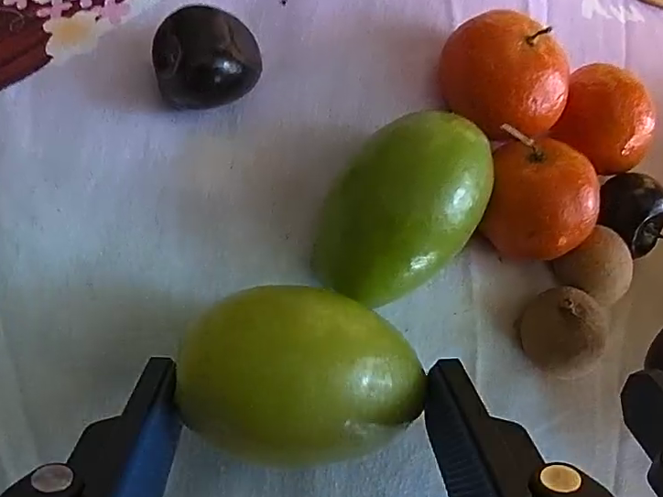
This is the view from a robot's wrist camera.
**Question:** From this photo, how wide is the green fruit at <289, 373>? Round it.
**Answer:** about 0.04 m

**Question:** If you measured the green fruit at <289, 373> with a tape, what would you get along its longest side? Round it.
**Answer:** about 0.05 m

